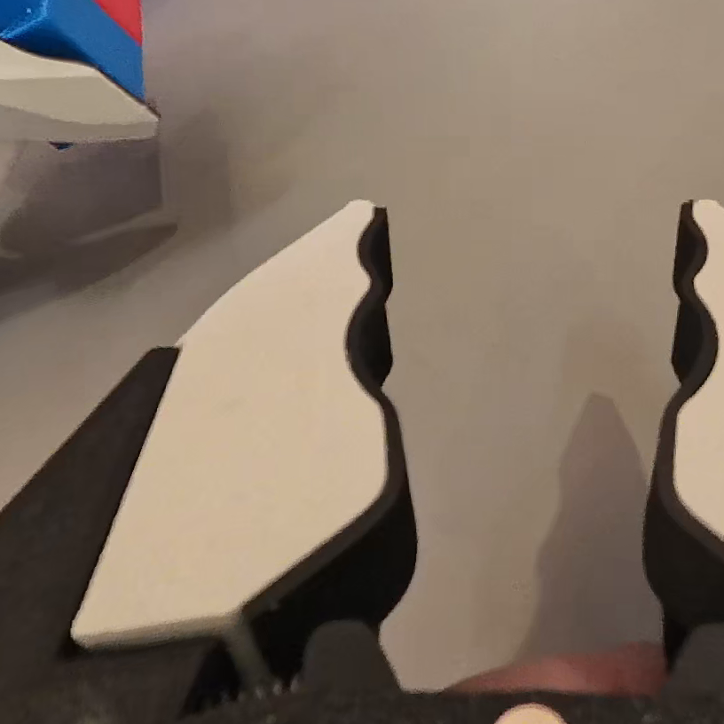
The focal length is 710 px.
Input: Quick one: depth of the spot at pixel x=705, y=242?
Output: about 4.0 in
Input: I want to know how far the spot at pixel x=421, y=462 is from the camera.
Output: about 7.8 in
Input: What's the camera depth reading for the spot at pixel x=429, y=639?
Output: about 7.1 in
Input: I'd like the distance from the camera to the spot at pixel x=3, y=594.
Output: about 3.0 in
Input: How distant is the spot at pixel x=59, y=468 from the spot at pixel x=429, y=639?
Output: about 4.6 in
Input: Camera distance of the spot at pixel x=59, y=468?
Output: about 3.4 in
Input: Check whether the distance from the camera to the spot at pixel x=227, y=423 is below 2 in.
Output: no
Input: Estimate the real-world distance between the spot at pixel x=705, y=242 and the spot at pixel x=227, y=423.
Output: about 2.9 in
